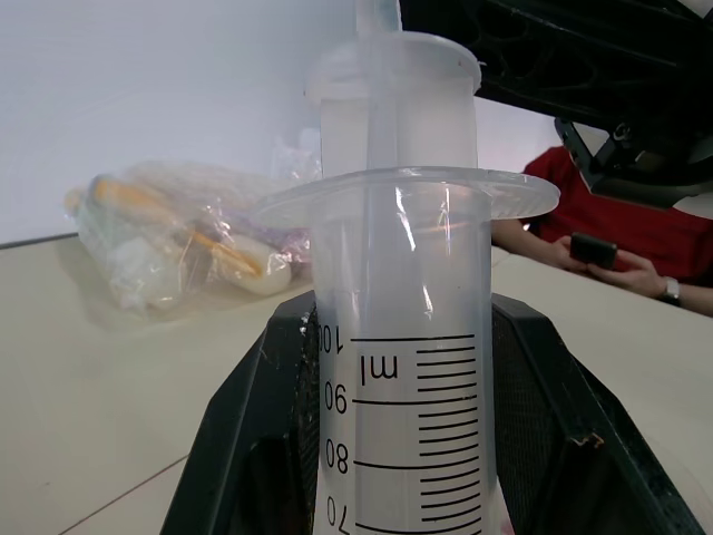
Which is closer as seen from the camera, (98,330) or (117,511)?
(117,511)

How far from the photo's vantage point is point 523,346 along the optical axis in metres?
0.071

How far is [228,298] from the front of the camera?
39.7 cm

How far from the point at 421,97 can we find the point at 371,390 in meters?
0.054

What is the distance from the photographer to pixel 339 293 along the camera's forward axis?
0.263 feet

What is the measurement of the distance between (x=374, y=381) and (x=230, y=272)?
0.331m

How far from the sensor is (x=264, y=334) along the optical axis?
0.076 metres

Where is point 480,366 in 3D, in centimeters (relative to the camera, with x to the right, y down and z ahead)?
(2.2, 1.7, 7.8)

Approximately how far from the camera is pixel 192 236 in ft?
1.270

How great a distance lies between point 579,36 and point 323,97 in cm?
4.8

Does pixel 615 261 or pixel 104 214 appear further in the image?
pixel 615 261

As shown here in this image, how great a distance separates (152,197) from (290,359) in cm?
41.1

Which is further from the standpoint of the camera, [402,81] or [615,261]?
[615,261]

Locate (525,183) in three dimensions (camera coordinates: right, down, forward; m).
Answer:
(0.030, -0.016, 0.079)

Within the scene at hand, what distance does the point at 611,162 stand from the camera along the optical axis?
10.5cm

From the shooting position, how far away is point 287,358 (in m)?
0.070

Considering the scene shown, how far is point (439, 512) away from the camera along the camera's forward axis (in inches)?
2.97
